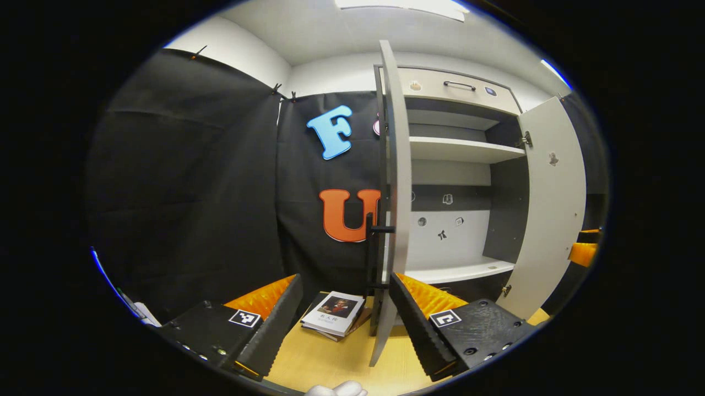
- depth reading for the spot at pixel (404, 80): 37.3 centimetres
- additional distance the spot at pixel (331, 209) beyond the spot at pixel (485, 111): 53.6 centimetres
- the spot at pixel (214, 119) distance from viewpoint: 46.1 centimetres
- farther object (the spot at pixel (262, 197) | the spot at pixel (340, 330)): the spot at pixel (262, 197)
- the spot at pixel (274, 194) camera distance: 83.3 centimetres
